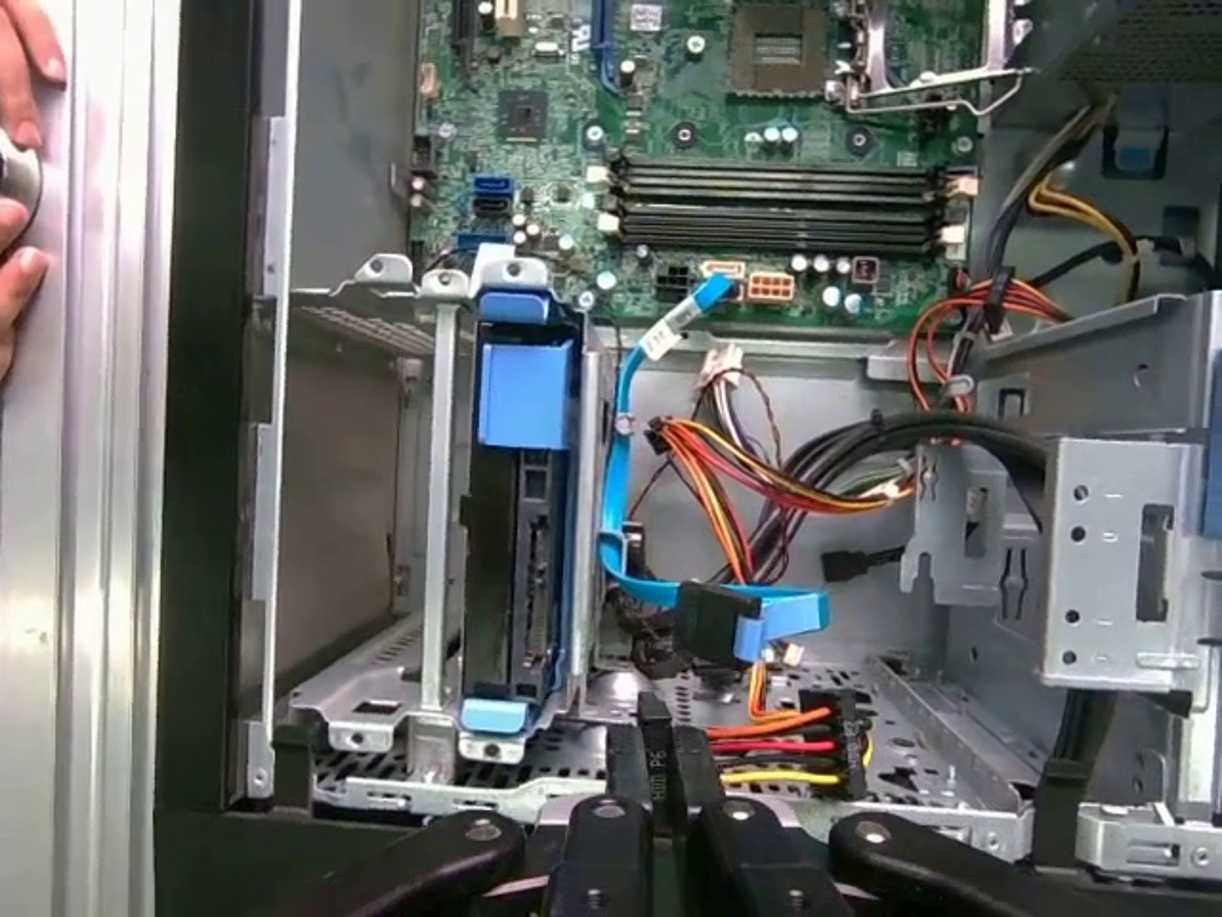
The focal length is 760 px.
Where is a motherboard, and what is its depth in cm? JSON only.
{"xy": [655, 144], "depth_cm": 32.6}
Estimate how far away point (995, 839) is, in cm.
17.7
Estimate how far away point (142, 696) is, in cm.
37.1
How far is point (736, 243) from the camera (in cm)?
32.0
